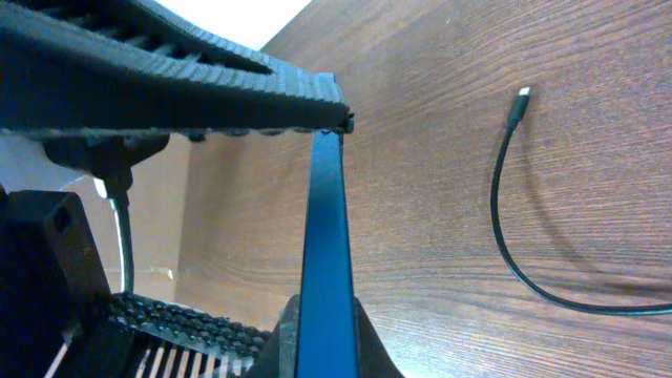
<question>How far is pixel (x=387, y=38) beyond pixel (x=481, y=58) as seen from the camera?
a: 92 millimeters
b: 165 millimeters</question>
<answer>a: 92 millimeters</answer>
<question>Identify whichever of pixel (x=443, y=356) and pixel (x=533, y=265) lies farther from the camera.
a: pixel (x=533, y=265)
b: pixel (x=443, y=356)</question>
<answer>b: pixel (x=443, y=356)</answer>
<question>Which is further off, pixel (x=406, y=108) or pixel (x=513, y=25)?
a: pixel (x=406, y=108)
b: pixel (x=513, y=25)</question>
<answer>a: pixel (x=406, y=108)</answer>
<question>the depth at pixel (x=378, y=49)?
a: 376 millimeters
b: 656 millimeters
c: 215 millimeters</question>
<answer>a: 376 millimeters</answer>
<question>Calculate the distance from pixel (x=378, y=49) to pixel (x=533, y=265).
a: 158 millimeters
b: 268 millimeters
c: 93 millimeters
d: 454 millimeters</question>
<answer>b: 268 millimeters</answer>
